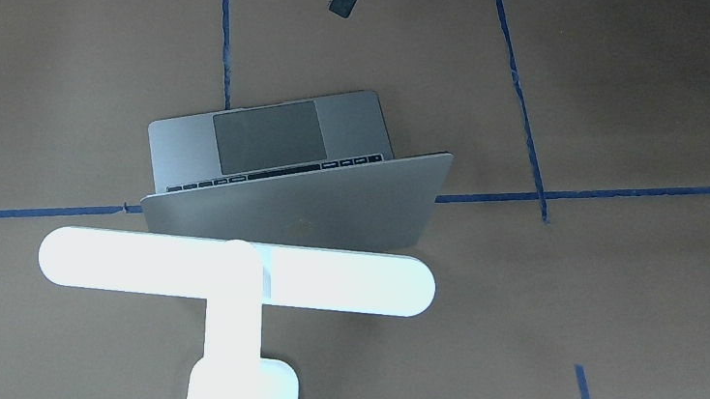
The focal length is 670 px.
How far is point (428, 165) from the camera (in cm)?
65.5
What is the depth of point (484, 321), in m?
0.788
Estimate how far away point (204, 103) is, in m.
0.891
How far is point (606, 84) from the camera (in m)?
0.928
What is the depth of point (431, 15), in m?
0.967
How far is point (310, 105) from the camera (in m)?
0.887
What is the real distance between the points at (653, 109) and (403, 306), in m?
0.647
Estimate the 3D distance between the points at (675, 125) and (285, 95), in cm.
53.5
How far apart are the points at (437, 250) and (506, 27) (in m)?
0.355
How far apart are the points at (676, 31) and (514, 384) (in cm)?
57.5
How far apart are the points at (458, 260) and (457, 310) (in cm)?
6.0
